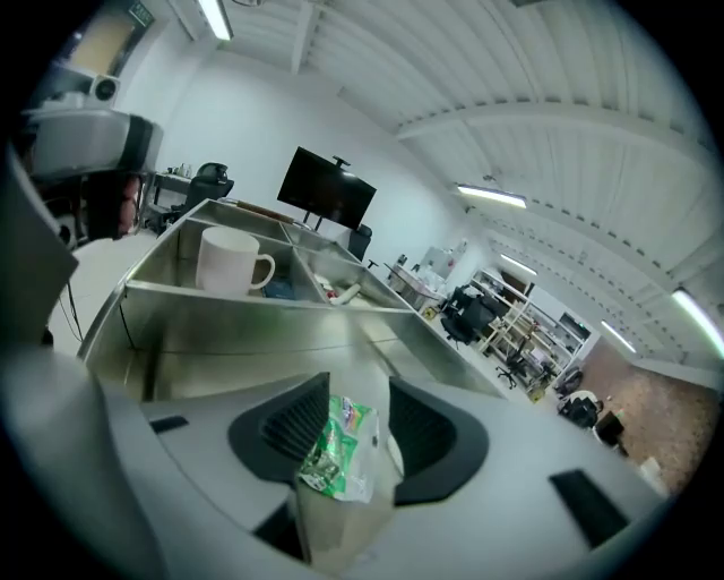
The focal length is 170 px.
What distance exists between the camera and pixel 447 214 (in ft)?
10.554

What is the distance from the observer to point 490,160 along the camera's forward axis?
5.317 feet

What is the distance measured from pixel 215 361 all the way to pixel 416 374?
324 mm

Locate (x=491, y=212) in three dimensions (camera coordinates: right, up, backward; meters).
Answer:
(2.651, 1.553, -2.820)

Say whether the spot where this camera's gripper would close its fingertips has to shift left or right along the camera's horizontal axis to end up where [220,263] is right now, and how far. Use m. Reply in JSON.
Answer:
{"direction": "left", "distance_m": 0.186}

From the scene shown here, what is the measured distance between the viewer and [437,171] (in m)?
2.615

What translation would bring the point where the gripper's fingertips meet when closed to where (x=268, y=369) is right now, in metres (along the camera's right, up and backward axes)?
(-0.106, -0.046, -0.075)

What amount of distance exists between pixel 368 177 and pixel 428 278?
75.32 inches

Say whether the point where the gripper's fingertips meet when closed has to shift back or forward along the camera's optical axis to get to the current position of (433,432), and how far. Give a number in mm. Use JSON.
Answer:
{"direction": "back", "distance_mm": 52}

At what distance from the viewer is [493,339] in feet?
11.488

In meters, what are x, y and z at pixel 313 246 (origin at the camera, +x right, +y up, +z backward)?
(-0.184, 0.162, -0.635)

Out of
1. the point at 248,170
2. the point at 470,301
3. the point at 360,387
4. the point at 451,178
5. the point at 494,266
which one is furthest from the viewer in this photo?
the point at 494,266

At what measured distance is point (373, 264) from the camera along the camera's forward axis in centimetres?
332.7

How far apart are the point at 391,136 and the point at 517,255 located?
157.85 inches

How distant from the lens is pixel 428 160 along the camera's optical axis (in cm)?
244.1

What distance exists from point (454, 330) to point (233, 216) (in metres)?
2.753

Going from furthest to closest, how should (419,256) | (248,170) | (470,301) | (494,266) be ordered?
(494,266) > (419,256) > (470,301) > (248,170)

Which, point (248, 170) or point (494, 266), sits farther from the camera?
point (494, 266)

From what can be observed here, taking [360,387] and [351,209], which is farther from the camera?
[351,209]

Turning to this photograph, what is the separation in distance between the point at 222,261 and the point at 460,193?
382.9 cm

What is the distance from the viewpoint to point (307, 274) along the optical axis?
30.2cm

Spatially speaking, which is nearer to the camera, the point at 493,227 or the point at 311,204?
the point at 311,204

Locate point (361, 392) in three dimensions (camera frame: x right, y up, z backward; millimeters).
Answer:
(0, -147, -220)

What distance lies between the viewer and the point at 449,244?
11.851 feet

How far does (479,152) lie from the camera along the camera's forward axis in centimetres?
157.7

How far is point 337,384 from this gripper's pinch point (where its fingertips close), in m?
0.135

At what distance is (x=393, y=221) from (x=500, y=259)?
11.949 feet
